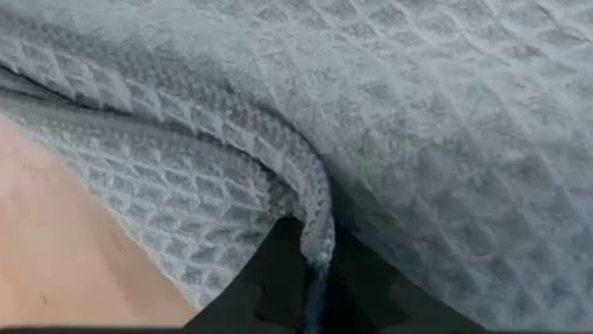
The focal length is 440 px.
Input: Which one's further back, point (240, 67) or point (120, 237)?
A) point (240, 67)
B) point (120, 237)
Output: B
Input: What depth would a depth sensor at the camera report for point (63, 66)?
A) 7.4 centimeters
B) 11.3 centimeters
Output: B
Input: Give me the range from the camera to point (330, 314).
A) 8.1 centimeters
B) 3.7 centimeters
Output: A
Input: depth from camera for point (252, 72)
A) 48.3 centimeters
B) 10.6 centimeters
C) 22.6 centimeters
Output: B
